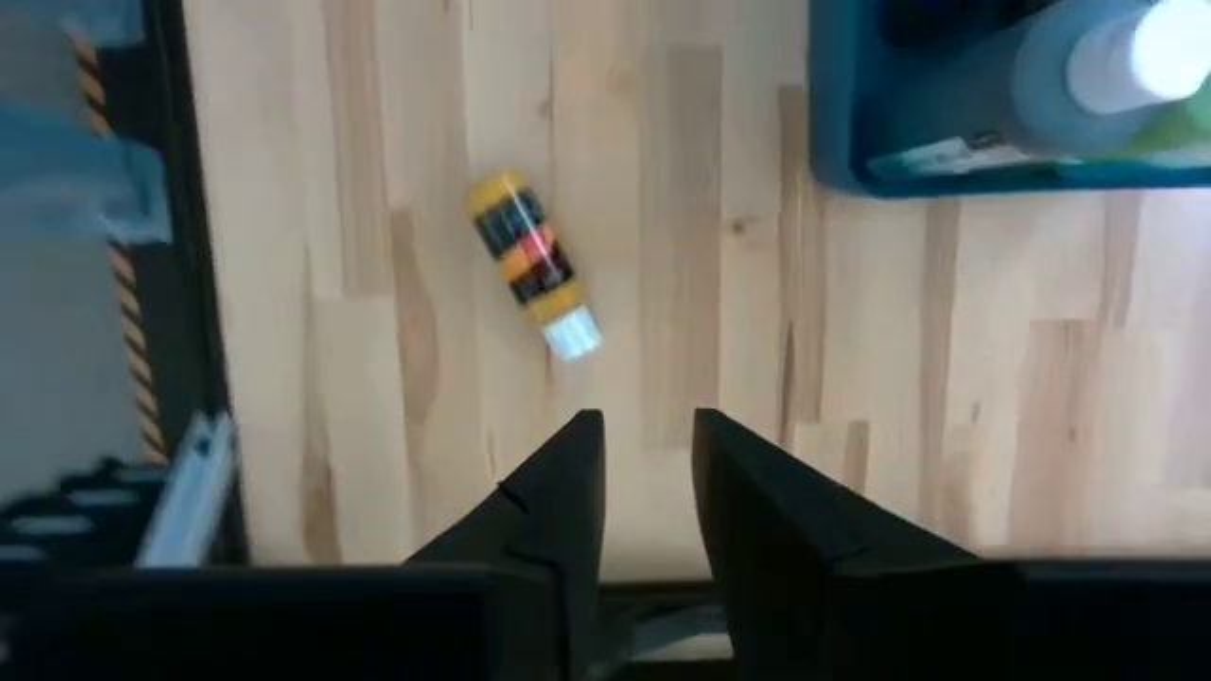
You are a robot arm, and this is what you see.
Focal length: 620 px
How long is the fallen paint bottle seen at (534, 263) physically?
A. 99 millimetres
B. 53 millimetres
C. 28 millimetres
A
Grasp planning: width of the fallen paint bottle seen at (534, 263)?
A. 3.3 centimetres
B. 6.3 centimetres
A
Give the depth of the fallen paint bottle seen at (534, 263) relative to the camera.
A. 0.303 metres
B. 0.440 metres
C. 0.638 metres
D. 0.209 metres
A
